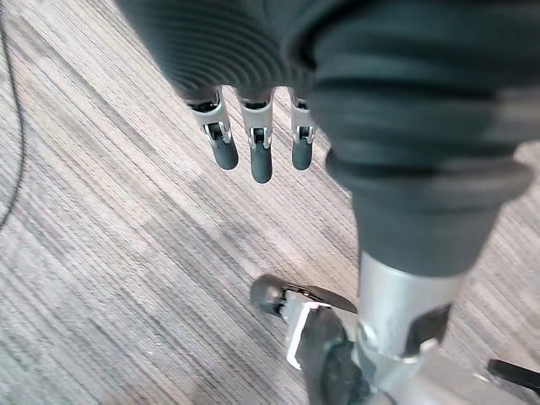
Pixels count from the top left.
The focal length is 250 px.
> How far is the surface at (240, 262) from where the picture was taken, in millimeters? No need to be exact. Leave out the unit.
470
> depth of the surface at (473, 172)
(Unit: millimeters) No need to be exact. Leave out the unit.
48
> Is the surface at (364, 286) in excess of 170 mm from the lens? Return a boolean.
false
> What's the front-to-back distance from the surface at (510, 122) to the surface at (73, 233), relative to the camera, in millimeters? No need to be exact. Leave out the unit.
397
